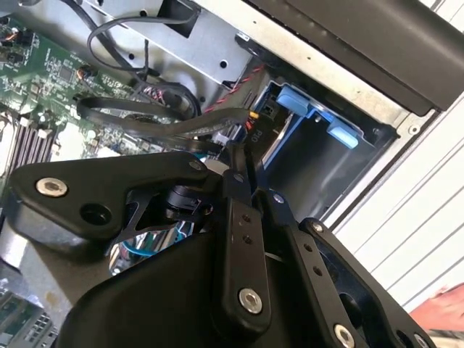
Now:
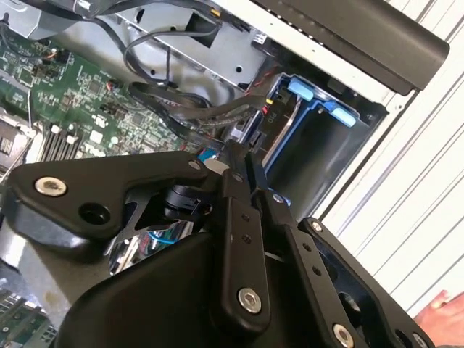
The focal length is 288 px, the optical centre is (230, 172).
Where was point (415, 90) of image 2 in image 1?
[435, 110]
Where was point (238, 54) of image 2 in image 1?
[222, 47]
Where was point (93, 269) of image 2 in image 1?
on the gripper
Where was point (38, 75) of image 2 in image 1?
[0, 59]
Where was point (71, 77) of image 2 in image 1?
[38, 61]
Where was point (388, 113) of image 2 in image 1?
[398, 136]
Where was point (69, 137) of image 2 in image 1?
[40, 131]
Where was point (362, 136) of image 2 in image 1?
[365, 155]
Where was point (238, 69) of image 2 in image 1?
[223, 64]
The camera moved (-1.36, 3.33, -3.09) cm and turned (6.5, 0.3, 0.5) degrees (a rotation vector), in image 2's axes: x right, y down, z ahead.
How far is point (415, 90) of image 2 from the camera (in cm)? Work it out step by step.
Same point in image 1: (435, 110)
Lens distortion: small
With the camera's turn undone = (435, 110) rotated by (-6.5, -0.3, -0.5) degrees = (429, 142)
Parallax in y = 142 - 90 = 52 px
Pixels from centre = 142 - 172 = -30 px
Depth = (focal length × move down - pixels from centre × move ahead) / parallax = (288 × 3.33 - (-30) × (-3.09)) / 52 = (959.04 - 92.7) / 52 = 866.34 / 52 = 16.7 cm
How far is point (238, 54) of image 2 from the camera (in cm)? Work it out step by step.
Same point in image 1: (222, 47)
Lens distortion: small
With the camera's turn undone = (222, 47) rotated by (-6.5, -0.3, -0.5) degrees = (220, 84)
Parallax in y = 84 - 54 = 30 px
Pixels from centre = 84 - 172 = -88 px
Depth = (focal length × move down - pixels from centre × move ahead) / parallax = (288 × 3.33 - (-88) × (-3.09)) / 30 = (959.04 - 271.92) / 30 = 687.12 / 30 = 22.9 cm
